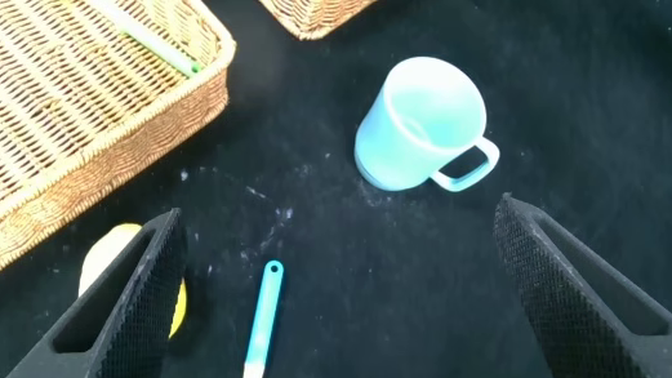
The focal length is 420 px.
Measure the width of the light blue mug near (424, 121) from the image. No need to be exact. Reply in plain English.
The width across the light blue mug near (424, 121) works out to 9cm.
So how far away from us is the light blue mug near (424, 121) in this picture? No need to be exact. Reply in plain English.
The camera is separated from the light blue mug near (424, 121) by 35cm.
